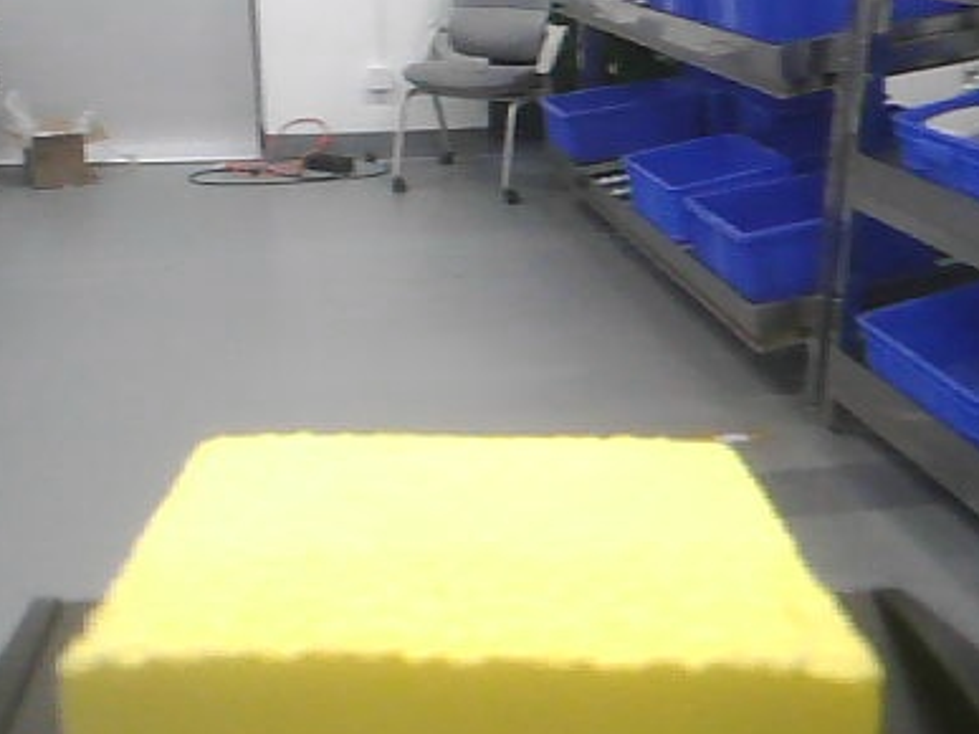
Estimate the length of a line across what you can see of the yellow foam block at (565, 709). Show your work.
Physical size ≈ 4.8 cm
Edges: (61, 709), (881, 709)
Size in the image = 881 − 61 = 820 px
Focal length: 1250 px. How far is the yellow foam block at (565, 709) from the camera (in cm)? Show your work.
Distance from the camera = focal length × physical size ÷ size in the image = 1250 × 4.8 ÷ 820 = 7.3 cm
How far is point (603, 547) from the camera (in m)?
0.085
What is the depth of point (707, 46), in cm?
279.6
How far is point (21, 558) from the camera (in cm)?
209.7
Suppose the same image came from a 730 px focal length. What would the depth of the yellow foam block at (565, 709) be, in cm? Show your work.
Distance from the camera = focal length × physical size ÷ size in the image = 730 × 4.8 ÷ 820 = 4.3 cm
